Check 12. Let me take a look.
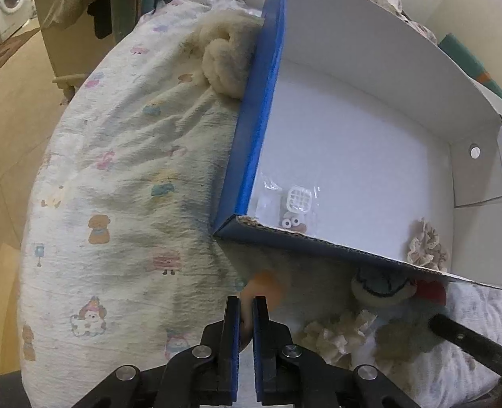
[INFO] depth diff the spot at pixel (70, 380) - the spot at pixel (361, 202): -12.9cm
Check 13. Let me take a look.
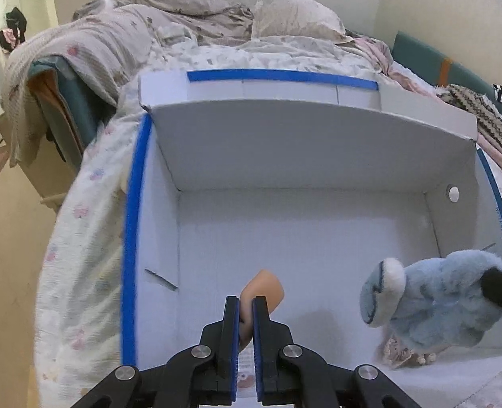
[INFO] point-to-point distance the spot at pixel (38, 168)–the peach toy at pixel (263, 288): 90.4cm
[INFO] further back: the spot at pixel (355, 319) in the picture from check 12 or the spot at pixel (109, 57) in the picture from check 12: the spot at pixel (109, 57) in the picture from check 12
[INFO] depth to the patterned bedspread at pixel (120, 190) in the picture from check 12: 18.6cm
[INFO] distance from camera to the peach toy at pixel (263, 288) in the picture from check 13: 13.0cm
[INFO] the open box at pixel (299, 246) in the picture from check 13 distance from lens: 24.5cm
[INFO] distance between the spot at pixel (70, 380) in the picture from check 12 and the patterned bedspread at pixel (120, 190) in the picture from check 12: 15.9cm
